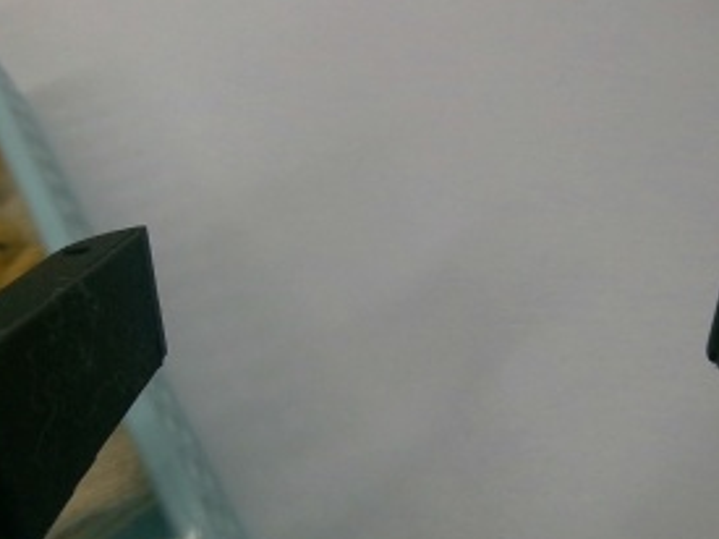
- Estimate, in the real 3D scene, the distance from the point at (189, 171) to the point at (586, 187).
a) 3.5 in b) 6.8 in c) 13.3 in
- b) 6.8 in
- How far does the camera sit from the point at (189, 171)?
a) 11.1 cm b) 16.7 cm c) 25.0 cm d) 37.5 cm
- c) 25.0 cm
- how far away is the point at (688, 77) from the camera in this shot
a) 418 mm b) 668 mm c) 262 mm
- c) 262 mm
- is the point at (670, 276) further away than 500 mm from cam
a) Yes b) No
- b) No
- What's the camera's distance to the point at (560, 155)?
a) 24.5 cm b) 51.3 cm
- a) 24.5 cm
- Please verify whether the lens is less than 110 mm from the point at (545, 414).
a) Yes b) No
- b) No
